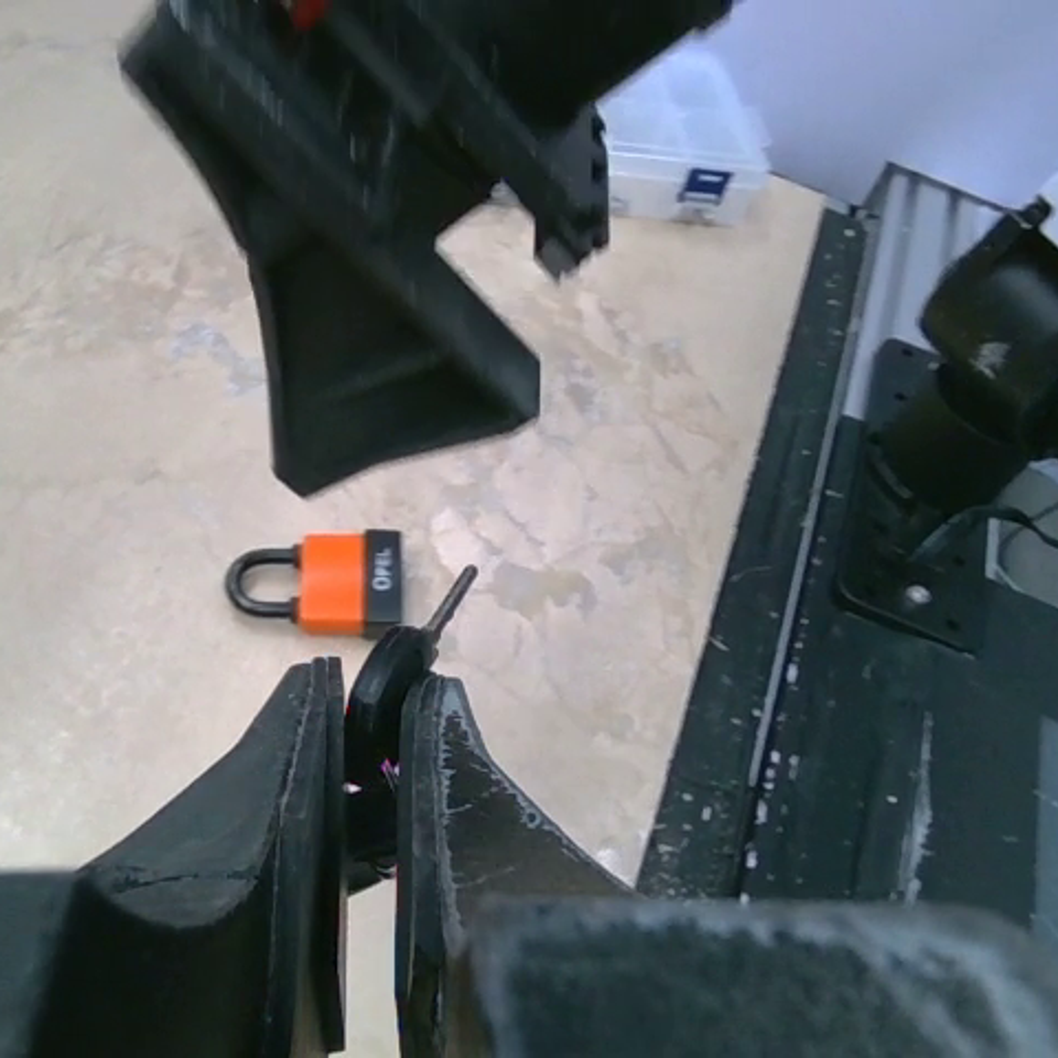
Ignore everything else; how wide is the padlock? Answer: 1.6 inches
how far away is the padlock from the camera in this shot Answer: 15.0 inches
